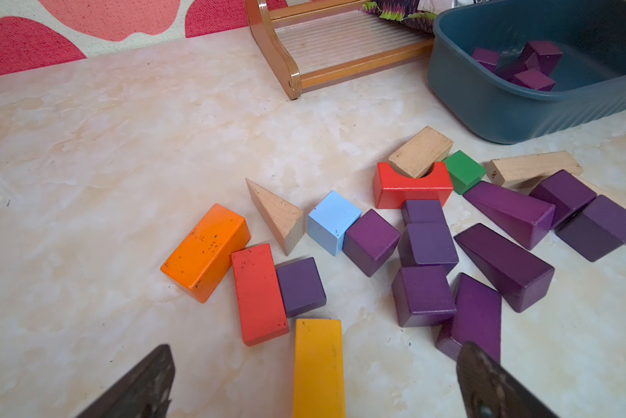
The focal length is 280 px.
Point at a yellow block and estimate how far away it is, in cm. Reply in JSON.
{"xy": [318, 416], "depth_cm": 15.1}
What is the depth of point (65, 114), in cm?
32.9
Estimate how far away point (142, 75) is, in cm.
37.4
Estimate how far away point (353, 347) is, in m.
0.186
